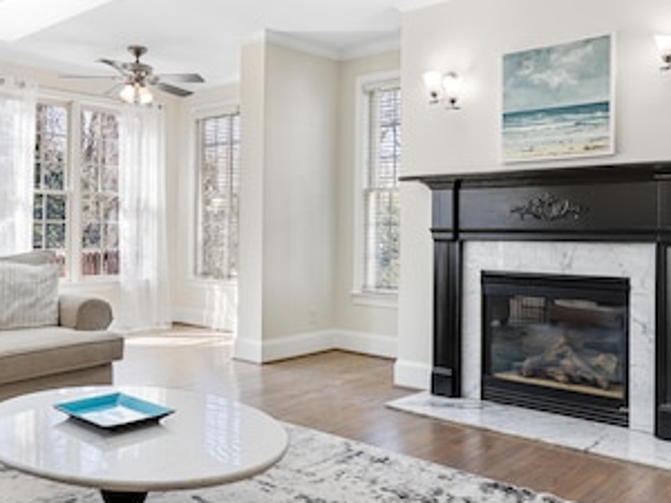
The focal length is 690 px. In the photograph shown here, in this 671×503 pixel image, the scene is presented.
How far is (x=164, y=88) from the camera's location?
5680mm

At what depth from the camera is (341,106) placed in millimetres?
6226

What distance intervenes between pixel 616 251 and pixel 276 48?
127 inches

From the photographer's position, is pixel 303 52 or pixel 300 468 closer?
pixel 300 468

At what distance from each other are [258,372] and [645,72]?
3.38 metres

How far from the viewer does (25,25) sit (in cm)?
547

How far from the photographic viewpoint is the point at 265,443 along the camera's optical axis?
2287 mm

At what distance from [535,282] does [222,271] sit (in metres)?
4.05

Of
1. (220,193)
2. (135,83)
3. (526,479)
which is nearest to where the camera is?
(526,479)

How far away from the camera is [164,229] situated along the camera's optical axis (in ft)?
24.5

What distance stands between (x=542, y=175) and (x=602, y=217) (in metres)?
0.43

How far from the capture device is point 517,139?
4.22 meters

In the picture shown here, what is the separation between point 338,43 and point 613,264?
10.4 feet

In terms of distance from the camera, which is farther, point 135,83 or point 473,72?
point 135,83

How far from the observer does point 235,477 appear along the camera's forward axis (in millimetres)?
2025

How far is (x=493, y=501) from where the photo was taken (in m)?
2.88

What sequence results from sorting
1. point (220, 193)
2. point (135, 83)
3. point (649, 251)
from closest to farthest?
point (649, 251) → point (135, 83) → point (220, 193)

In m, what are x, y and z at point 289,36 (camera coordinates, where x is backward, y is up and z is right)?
(-5.67, 1.81, -0.39)

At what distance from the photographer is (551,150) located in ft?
13.4

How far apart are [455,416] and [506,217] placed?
1.25 metres

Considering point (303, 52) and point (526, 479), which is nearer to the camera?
point (526, 479)

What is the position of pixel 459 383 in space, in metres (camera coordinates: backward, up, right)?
(-4.50, -0.85, 0.80)

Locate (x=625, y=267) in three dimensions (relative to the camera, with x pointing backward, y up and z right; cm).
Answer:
(-383, -8, 160)
